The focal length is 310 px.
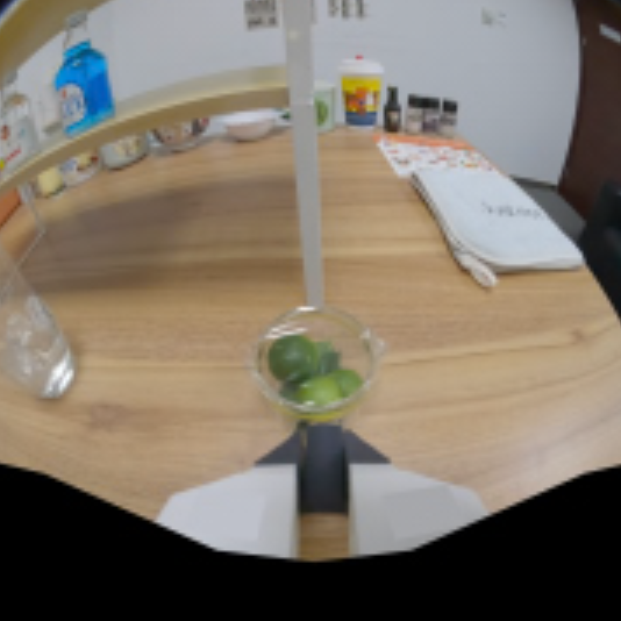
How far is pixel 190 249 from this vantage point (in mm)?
290

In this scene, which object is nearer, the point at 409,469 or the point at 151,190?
the point at 409,469

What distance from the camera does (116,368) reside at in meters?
0.202

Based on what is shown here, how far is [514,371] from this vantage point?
0.185m

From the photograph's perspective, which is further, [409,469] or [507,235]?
[507,235]

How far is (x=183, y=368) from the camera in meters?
0.203

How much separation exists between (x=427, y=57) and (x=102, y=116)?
204.7 centimetres

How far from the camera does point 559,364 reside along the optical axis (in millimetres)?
182

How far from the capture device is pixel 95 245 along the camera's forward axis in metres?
0.312

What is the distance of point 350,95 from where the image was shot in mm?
456

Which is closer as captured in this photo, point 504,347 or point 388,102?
point 504,347

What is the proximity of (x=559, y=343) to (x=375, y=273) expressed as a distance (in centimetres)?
18.1

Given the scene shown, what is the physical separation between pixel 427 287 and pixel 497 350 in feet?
0.262

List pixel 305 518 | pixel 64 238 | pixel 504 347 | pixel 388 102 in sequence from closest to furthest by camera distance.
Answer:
pixel 305 518, pixel 504 347, pixel 64 238, pixel 388 102

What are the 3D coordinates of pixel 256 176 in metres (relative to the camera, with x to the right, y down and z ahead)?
(-0.076, -0.186, 0.391)

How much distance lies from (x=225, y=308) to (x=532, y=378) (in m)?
0.246

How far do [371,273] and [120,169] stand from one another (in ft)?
1.864

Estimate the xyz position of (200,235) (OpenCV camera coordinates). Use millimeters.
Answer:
(-118, -79, 306)

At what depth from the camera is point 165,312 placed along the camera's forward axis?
0.237 metres

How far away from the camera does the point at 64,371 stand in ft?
0.588

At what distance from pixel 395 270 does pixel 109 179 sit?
557 mm

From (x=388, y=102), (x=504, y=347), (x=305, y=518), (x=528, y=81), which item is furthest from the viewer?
(x=528, y=81)

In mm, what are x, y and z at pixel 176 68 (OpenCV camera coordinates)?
(-851, -1483, 1285)
